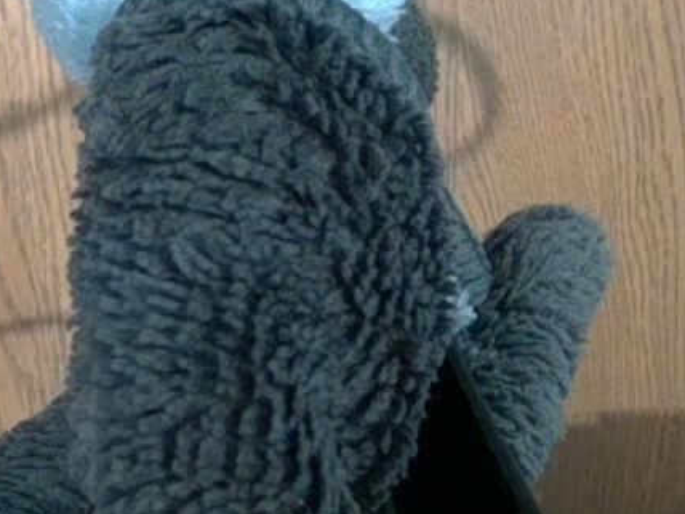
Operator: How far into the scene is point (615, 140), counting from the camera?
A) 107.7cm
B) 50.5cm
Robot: B
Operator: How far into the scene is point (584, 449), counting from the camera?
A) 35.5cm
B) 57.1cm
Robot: B
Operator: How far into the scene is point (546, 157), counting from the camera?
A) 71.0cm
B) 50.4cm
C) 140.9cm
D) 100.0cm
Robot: B
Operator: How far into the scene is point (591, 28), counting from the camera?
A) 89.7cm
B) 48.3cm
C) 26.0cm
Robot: B
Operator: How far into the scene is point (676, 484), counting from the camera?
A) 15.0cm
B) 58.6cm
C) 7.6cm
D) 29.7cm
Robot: B
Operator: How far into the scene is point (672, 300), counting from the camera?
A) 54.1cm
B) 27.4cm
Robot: A
